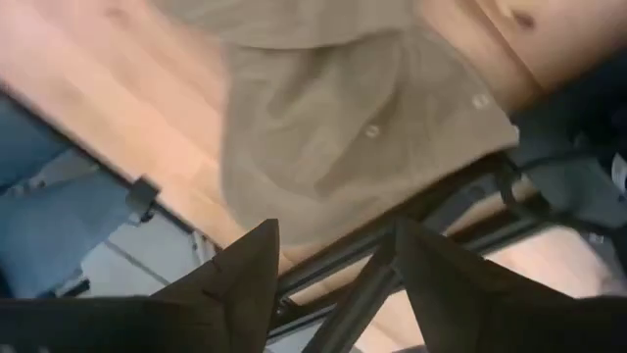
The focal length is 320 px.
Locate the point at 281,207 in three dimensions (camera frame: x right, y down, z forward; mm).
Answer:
(-24, 24, 265)

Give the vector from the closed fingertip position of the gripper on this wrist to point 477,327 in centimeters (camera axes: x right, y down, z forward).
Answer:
(2.4, 1.2, -4.5)

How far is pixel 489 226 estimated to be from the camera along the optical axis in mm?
251

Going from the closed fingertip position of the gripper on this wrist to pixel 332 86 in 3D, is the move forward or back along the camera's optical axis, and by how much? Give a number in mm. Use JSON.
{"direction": "forward", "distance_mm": 82}

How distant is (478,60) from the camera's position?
0.200 metres

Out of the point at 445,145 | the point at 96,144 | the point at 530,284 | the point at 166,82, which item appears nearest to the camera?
the point at 530,284

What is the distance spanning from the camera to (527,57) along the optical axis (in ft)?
0.633

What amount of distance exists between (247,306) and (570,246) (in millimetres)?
297

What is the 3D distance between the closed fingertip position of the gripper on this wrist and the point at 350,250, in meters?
0.206

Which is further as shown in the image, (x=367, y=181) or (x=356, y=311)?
(x=356, y=311)

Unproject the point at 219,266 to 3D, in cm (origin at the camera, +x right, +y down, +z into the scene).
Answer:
(-2.0, 1.9, 6.9)

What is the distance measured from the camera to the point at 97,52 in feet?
0.869

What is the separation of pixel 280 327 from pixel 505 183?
28.6cm

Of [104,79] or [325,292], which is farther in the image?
[325,292]

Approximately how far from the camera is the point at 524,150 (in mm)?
208

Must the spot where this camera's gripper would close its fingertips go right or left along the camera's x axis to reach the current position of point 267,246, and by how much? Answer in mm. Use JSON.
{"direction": "left", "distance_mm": 22}

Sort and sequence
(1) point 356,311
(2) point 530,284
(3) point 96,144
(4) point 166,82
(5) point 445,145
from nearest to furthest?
(2) point 530,284 → (5) point 445,145 → (1) point 356,311 → (4) point 166,82 → (3) point 96,144

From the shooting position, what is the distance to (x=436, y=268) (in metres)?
0.079

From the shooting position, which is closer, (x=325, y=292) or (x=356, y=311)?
(x=356, y=311)

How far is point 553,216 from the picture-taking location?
22.5cm

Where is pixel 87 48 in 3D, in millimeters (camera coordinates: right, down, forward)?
(-188, -110, 265)

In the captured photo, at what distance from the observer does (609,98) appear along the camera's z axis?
17.6 cm

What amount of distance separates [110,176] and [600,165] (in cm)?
43.2

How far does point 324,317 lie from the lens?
372mm

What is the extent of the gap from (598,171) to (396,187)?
12.6 cm

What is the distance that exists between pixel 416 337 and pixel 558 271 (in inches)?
7.07

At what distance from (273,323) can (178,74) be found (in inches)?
11.03
